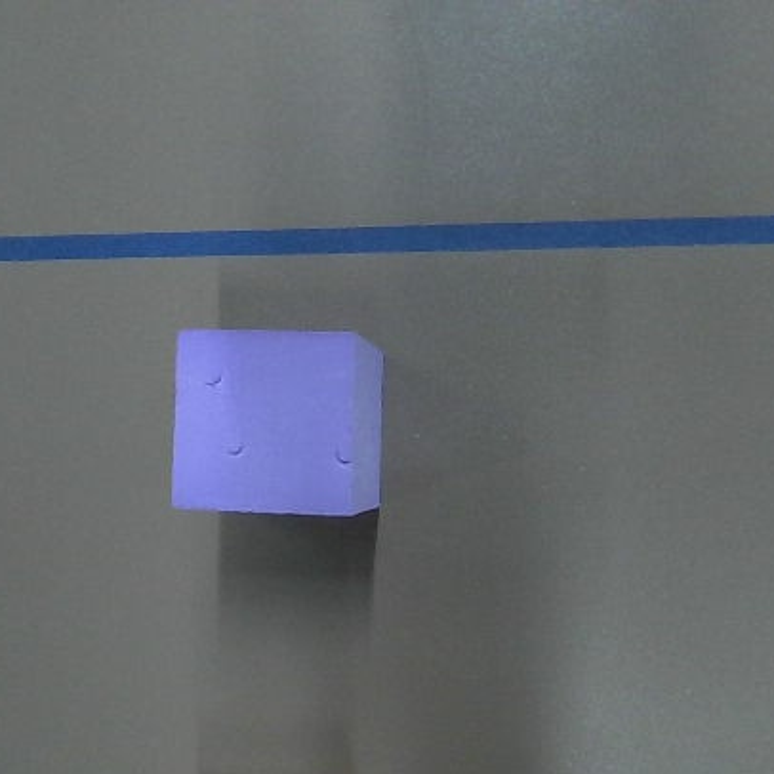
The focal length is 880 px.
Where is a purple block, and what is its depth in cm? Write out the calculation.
Location: (279, 408)
Edges: (274, 511), (280, 332)
Size in pixels = sqrt((280 - 274)^2 + (511 - 332)^2) = 179 px
True size: about 5.8 cm
Depth = focal length * true size / size in pixels = 880 * 5.8 / 179 = 28.5 cm
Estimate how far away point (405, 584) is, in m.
0.34
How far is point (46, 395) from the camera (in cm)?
36.5
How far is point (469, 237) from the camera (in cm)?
33.6
